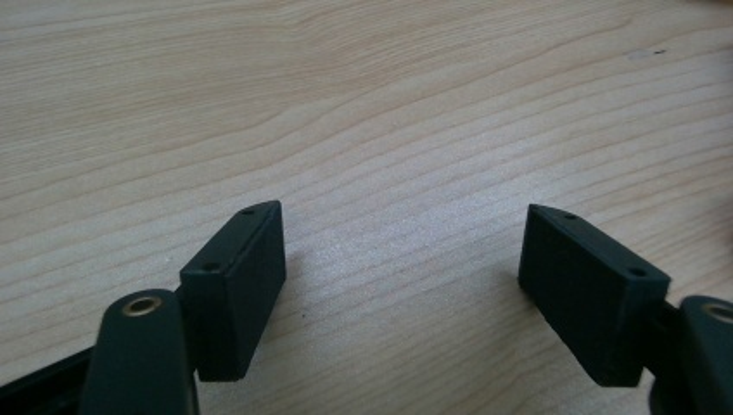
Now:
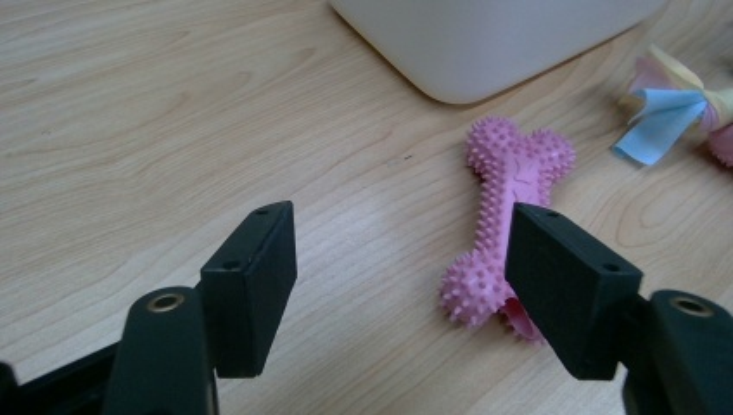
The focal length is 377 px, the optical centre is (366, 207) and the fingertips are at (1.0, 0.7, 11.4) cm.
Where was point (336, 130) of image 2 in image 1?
[553, 9]
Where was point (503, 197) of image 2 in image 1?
out of view
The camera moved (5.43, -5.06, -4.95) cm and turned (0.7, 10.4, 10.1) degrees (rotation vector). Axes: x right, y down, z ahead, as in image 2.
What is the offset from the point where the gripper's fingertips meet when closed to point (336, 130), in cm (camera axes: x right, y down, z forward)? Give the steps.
Same point in image 1: (553, 9)
Lens distortion: small
Without the rotation = (553, 9) rotated by (-0.7, -10.4, -10.1) degrees = (440, 5)
Parallax in y = 5 − 130 = -125 px
Pixels from centre = 5 − 207 = -202 px
Depth = (focal length × move down − pixels from centre × move ahead) ÷ parallax = (377 × (-5.06) − (-202) × (-4.95)) ÷ (-125) = (-1907.62 − 999.9) ÷ (-125) = -2907.52 ÷ (-125) = 23.3 cm
Right of the camera = (x − centre x) × depth ÷ focal length = (336 − 366) × 23.3 ÷ 377 = -1.9 cm
Down from the camera = (y − centre y) × depth ÷ focal length = (130 − 207) × 23.3 ÷ 377 = -4.8 cm
Offset = (right, down, depth) − fingertips = (-1.9, -4.8, 23.3) − (1.0, 0.7, 11.4) = (-2.9, -5.5, 11.9) cm
Between the fingers? no
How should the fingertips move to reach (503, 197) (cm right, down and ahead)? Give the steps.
Same point in image 1: out of view, so can't triangulate
Depth ≈ 17.8 cm
Right of the camera = (x − centre x) × depth ÷ focal length = (503 − 366) × 17.8 ÷ 377 = 6.5 cm
Down from the camera = (y − centre y) × depth ÷ focal length = (197 − 207) × 17.8 ÷ 377 = -0.5 cm
Offset = (right, down, depth) − fingertips = (6.5, -0.5, 17.8) − (1.0, 0.7, 11.4) = (5.5, -1.2, 6.4) cm
Between the fingers? no
